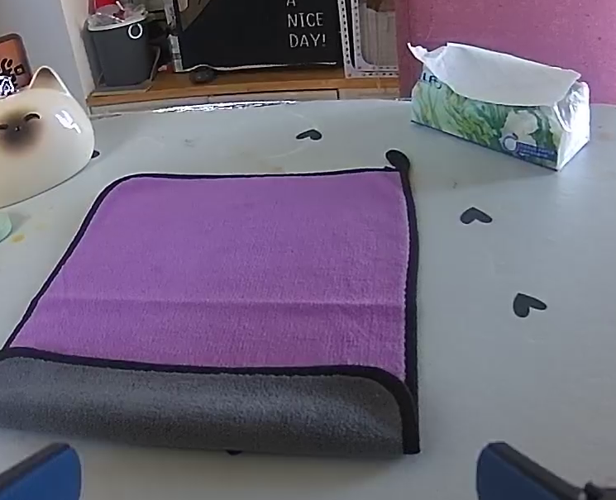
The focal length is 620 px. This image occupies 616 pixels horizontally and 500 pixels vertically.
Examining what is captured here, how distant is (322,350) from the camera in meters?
0.383

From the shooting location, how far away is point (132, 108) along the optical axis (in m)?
2.241

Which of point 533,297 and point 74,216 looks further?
point 74,216

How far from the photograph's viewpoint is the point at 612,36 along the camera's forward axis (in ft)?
5.442

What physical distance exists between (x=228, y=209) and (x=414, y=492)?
30.8 cm

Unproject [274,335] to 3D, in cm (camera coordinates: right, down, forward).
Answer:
(-2.1, 5.6, 39.6)

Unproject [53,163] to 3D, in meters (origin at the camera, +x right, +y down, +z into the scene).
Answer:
(-0.263, -0.093, 0.598)

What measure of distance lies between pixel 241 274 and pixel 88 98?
2074 mm

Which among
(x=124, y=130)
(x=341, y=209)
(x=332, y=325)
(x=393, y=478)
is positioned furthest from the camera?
(x=124, y=130)

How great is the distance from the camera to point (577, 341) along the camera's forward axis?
0.371 meters

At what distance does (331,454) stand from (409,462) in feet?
0.141

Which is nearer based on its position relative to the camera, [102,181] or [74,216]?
[74,216]

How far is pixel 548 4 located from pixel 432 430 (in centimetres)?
167.6

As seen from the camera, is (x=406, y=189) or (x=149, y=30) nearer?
(x=406, y=189)

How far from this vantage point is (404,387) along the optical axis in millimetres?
332

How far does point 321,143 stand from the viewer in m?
0.627

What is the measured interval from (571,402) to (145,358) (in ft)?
0.882

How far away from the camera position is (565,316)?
15.41 inches

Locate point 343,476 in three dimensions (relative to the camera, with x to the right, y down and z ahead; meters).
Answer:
(0.019, 0.119, 0.309)

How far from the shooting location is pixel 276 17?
2.051 m

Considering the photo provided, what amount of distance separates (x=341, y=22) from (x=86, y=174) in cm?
156.5

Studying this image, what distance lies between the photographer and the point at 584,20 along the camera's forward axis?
1642 millimetres

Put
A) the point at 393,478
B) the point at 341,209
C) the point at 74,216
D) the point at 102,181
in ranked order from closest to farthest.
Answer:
1. the point at 393,478
2. the point at 341,209
3. the point at 74,216
4. the point at 102,181
